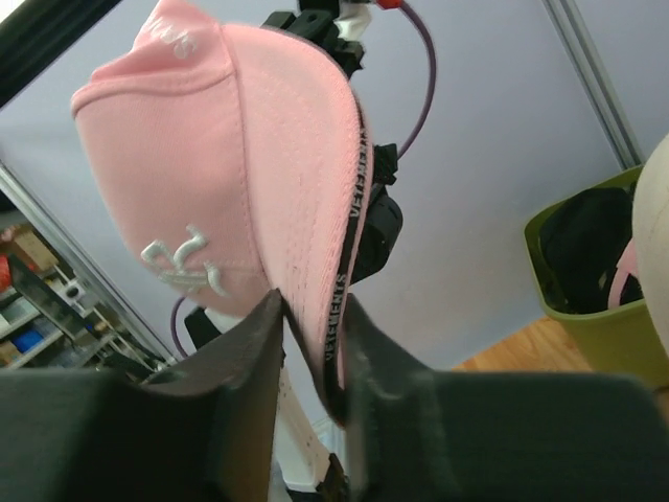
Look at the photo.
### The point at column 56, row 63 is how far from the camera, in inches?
29.0

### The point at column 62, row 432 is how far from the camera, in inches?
1.2

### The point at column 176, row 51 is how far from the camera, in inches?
6.4

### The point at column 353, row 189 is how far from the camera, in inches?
4.8

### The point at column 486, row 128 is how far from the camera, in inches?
30.6

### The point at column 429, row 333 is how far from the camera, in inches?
35.5

